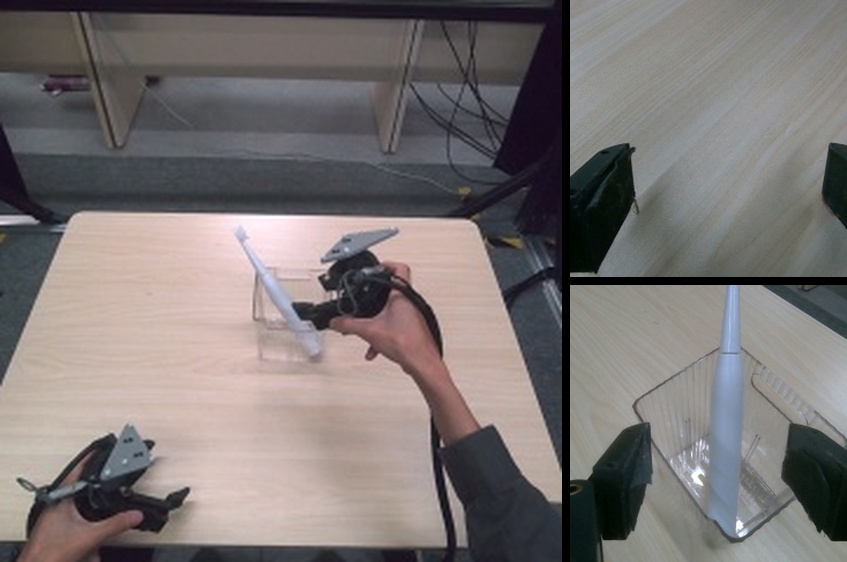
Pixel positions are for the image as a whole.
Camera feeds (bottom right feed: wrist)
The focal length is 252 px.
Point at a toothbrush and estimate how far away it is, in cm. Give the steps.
Location: (726, 418)
Edges: (711, 409), (742, 411)
Apparent size = sqrt((742 - 711)^2 + (411 - 409)^2) = 31 px
Actual size ≈ 2.3 cm
Depth = focal length * actual size / apparent size = 252 * 2.3 / 31 = 18.7 cm
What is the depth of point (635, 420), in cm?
28.7
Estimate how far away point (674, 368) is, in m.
0.33
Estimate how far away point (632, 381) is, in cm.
31.6
